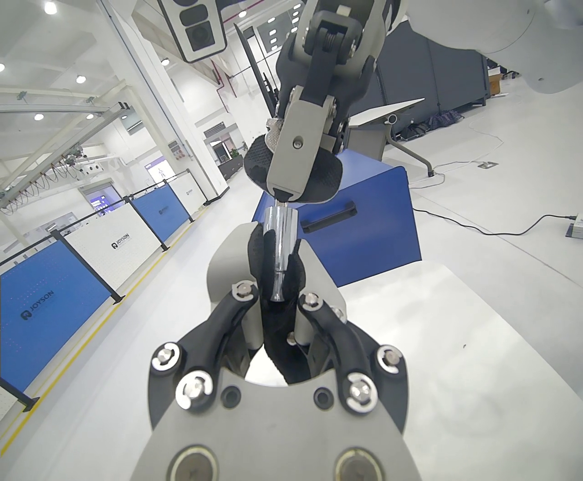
As seen in the photo, which lies farther from the camera: the surface at (x=214, y=43) or the surface at (x=186, y=258)?
surface at (x=186, y=258)
As seen in the photo, which lies farther from the camera: the surface at (x=198, y=103) or the surface at (x=125, y=224)?
surface at (x=198, y=103)
As seen in the photo, which lies farther from the camera: the surface at (x=110, y=310) or the surface at (x=378, y=142)?
surface at (x=110, y=310)
Less than 0.2 m from the camera: is that where the surface at (x=279, y=113) is?
Yes
Compute the norm of the vector from the surface at (x=186, y=258) to the surface at (x=198, y=103). Report lengths in metres.
6.0
How far are the surface at (x=279, y=113) and the surface at (x=110, y=310) from each other, in metres?
3.6
What's the straight distance from the surface at (x=378, y=142) over to the surface at (x=125, y=224), in metres?
3.9
